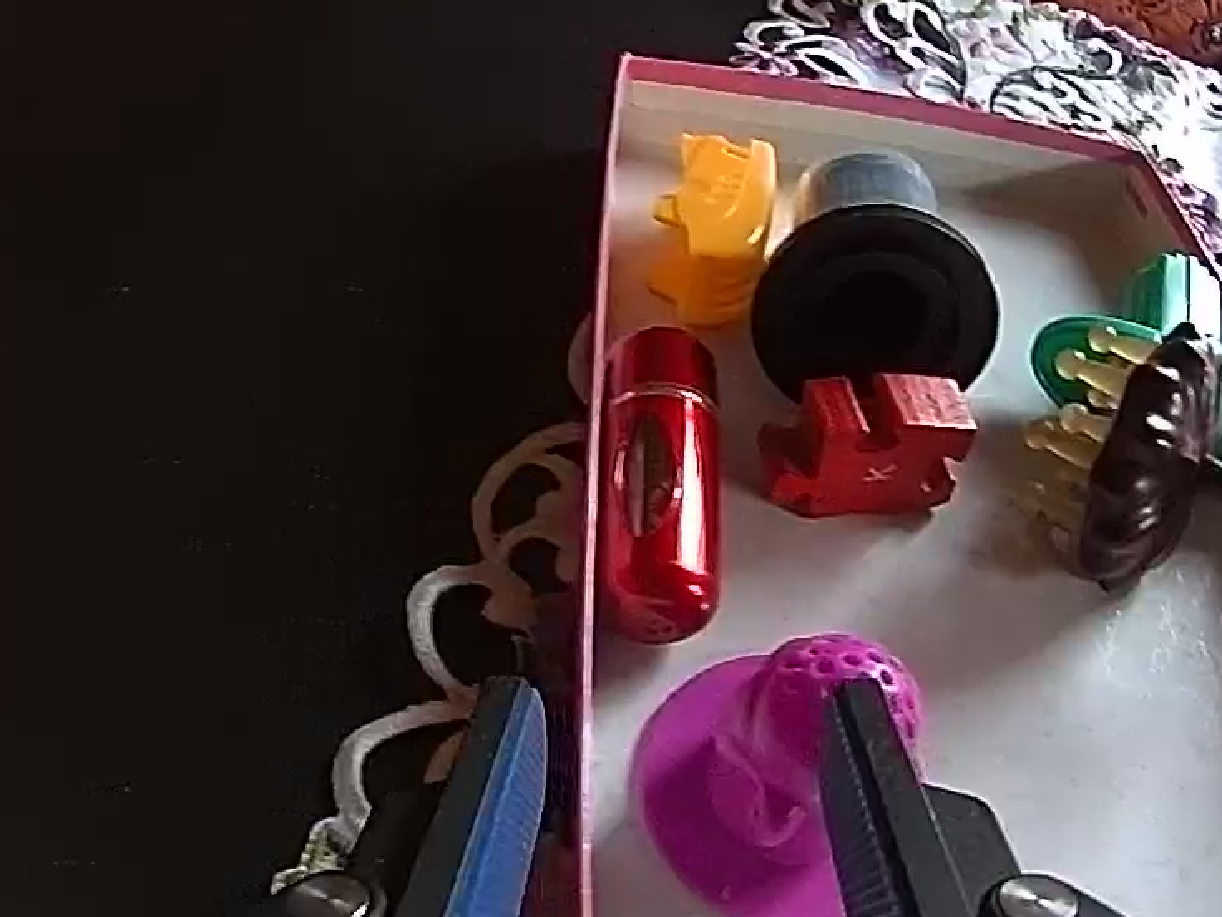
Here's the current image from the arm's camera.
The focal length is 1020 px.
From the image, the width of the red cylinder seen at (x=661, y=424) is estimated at 0.9 inches.
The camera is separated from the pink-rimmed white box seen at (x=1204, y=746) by 8.1 inches.
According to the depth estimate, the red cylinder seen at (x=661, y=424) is 8.3 inches from the camera.
